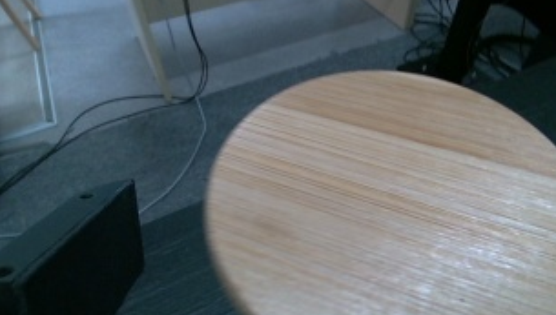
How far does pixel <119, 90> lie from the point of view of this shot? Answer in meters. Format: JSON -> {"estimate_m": 1.81}
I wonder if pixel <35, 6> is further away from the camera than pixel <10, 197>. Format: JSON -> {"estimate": true}
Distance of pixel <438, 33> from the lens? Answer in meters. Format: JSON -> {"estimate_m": 1.94}
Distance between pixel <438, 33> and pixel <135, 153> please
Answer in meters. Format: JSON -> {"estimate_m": 1.52}
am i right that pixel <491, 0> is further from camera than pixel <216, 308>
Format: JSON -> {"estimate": true}
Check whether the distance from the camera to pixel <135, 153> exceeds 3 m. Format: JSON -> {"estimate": false}
